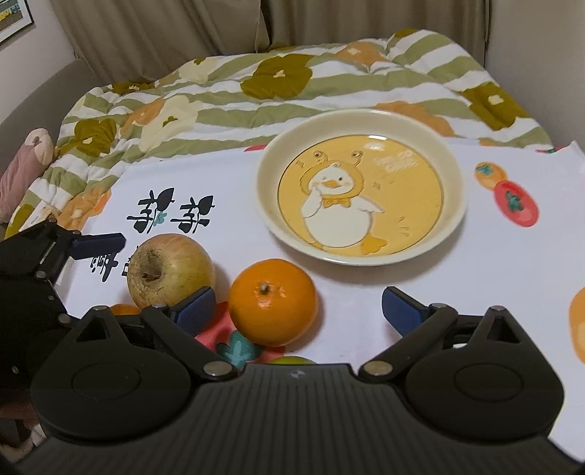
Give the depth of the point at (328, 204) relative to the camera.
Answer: Relative to the camera, the point at (328, 204) sits at a depth of 9.9 inches.
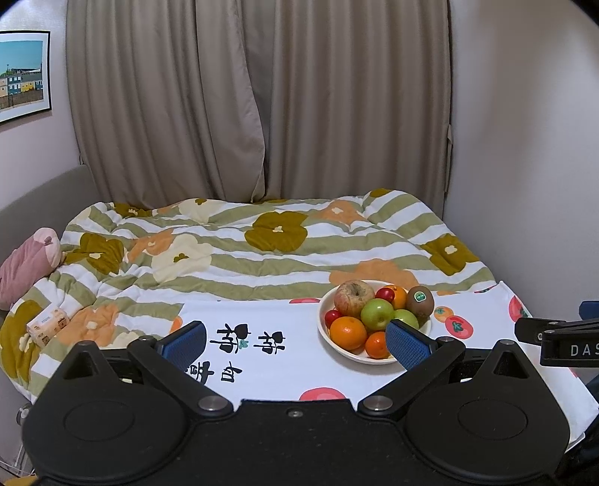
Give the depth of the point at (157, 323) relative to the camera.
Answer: Relative to the camera, the point at (157, 323) sits at a depth of 29.6 inches.
